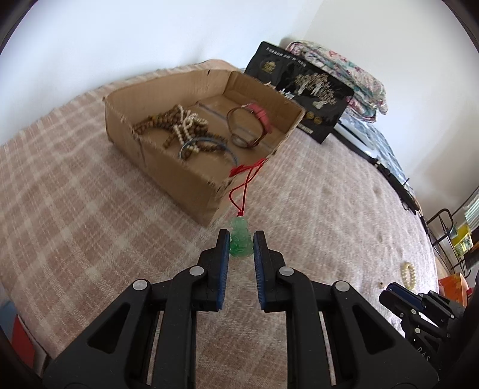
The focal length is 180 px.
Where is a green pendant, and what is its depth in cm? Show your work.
Location: (242, 243)
Edge pixels: (241, 216), (241, 256)
Size in the image = 256 − 216 = 40 px
Physical size ≈ 2.8 cm
Depth = focal length × physical size / size in the image = 180 × 2.8 / 40 = 12.6 cm
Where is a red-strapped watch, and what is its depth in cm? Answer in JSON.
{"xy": [260, 114], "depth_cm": 21.5}
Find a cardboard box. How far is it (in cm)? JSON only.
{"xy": [198, 182], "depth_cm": 12.0}
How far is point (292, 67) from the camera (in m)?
0.321
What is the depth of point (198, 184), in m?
0.122
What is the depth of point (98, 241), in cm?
11.7
